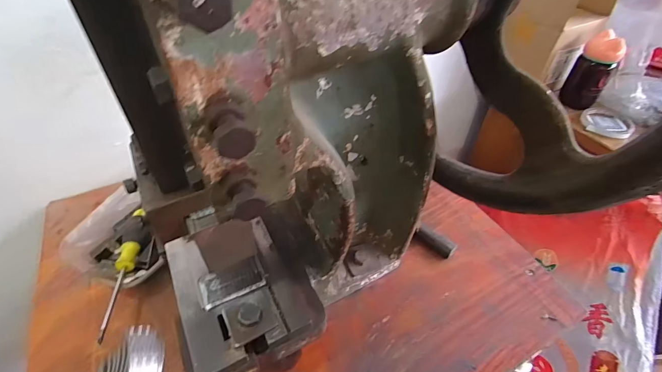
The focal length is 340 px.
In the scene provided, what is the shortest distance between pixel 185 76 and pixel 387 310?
367mm

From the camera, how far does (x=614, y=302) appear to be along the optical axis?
63.6 cm

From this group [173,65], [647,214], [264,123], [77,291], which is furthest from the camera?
[647,214]

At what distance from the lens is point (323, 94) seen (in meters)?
0.281

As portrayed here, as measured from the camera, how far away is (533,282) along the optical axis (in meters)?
0.452

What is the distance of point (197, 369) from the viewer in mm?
280

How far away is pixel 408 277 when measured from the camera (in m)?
0.448

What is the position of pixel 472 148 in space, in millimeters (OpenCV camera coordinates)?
(418, -113, 1010)

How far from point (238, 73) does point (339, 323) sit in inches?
13.30

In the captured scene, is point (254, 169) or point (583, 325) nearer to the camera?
point (254, 169)

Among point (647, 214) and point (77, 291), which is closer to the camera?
point (77, 291)

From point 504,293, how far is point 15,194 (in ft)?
2.724

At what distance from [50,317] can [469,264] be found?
20.64 inches

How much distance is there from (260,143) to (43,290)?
435mm

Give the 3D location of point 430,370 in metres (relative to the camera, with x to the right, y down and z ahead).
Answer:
(0.107, 0.199, 0.375)

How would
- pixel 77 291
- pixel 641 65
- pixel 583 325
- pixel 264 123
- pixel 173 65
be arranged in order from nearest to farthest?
pixel 173 65
pixel 264 123
pixel 77 291
pixel 583 325
pixel 641 65

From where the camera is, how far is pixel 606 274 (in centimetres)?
64.7

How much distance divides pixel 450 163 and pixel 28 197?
76.0 centimetres

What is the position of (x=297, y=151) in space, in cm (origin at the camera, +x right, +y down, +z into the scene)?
(-2.3, -2.3, 22.7)

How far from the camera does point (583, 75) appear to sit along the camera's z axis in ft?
2.253

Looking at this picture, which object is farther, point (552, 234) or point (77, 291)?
point (552, 234)

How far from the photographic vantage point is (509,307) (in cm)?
42.1

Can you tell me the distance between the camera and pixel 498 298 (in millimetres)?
427
